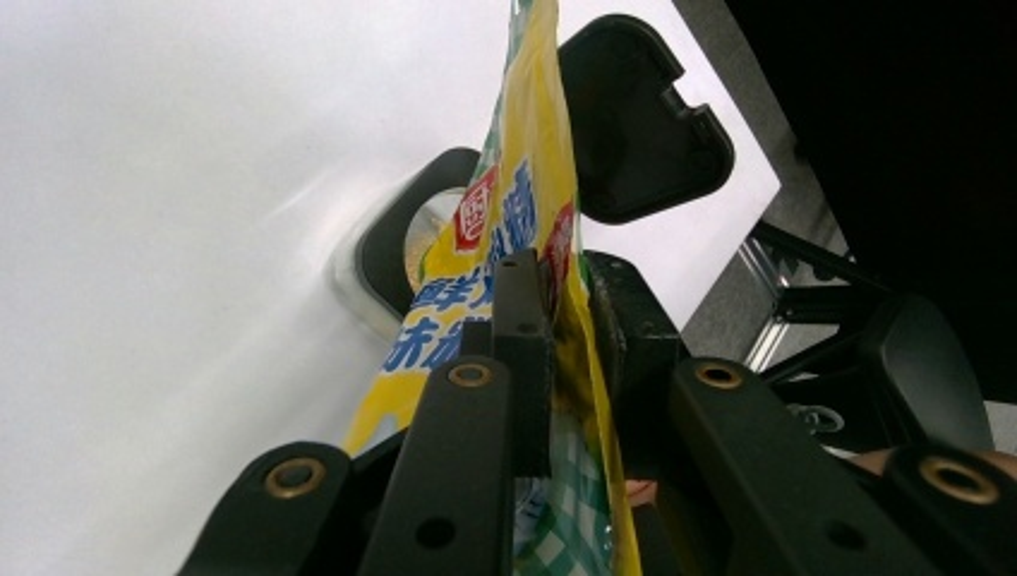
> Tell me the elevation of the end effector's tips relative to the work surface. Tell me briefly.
The drop is 18.1cm.
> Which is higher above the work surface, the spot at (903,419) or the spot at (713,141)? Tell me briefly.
The spot at (713,141) is higher.
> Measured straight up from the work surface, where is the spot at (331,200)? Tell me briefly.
It's 0.0cm up.
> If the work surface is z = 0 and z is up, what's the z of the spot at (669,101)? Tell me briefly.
It's 15.1cm up.
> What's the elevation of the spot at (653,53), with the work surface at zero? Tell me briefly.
It's 15.6cm up.
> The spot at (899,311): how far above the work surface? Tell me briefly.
Its height is 8.2cm.
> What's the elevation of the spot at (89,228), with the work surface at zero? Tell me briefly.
Its height is 0.0cm.
